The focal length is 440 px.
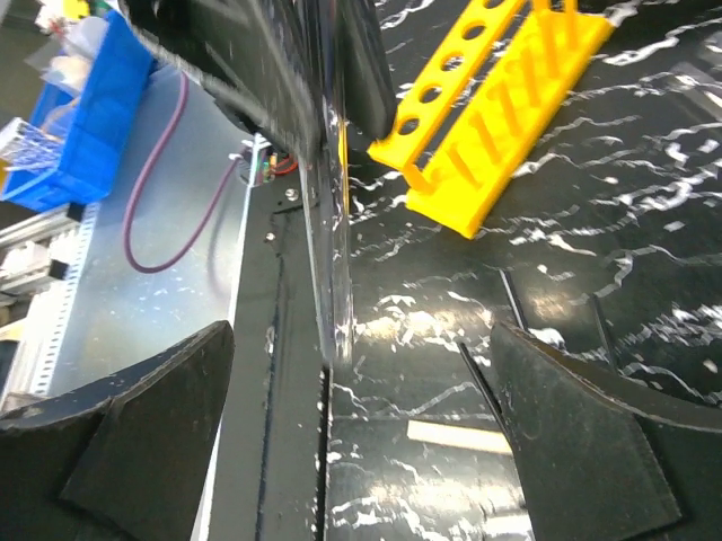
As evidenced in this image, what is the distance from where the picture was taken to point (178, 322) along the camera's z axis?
0.53 metres

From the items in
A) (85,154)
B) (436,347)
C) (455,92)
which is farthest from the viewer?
(85,154)

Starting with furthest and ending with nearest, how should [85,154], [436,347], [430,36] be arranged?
[85,154] > [430,36] > [436,347]

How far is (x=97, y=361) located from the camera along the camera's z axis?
1.918 ft

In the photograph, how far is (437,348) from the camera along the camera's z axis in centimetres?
37.3

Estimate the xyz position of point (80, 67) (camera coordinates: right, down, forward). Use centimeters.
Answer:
(-50.2, -36.7, 76.9)

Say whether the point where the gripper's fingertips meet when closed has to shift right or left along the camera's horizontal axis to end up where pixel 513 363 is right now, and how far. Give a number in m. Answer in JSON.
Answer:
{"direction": "right", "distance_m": 0.044}

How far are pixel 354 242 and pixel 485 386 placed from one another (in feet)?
0.64

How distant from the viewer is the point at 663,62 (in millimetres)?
366

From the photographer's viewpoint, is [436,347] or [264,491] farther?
[264,491]

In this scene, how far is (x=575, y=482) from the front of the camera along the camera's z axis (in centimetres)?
8.9

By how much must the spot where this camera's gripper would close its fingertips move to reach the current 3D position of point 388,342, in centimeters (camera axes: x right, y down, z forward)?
(2.2, 4.0, 24.7)

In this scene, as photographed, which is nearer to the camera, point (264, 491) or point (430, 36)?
point (264, 491)

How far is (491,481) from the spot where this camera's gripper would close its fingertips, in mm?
233

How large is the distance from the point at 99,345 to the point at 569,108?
630 millimetres

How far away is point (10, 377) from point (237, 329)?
460 mm

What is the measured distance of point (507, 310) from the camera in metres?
0.36

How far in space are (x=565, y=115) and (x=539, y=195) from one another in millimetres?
82

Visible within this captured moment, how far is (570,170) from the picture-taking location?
0.37 m

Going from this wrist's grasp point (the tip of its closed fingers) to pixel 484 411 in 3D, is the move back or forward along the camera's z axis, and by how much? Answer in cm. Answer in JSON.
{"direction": "forward", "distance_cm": 18.9}

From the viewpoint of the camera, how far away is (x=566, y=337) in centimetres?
32.8

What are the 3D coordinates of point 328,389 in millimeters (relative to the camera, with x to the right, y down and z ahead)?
(-34, 106, 409)

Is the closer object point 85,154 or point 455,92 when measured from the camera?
point 455,92

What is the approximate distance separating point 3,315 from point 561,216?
2.951 ft

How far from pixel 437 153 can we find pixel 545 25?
0.14 metres

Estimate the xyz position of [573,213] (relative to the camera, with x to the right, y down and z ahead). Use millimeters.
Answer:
(170, -50, 358)

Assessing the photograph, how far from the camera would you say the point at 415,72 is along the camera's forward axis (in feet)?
1.63
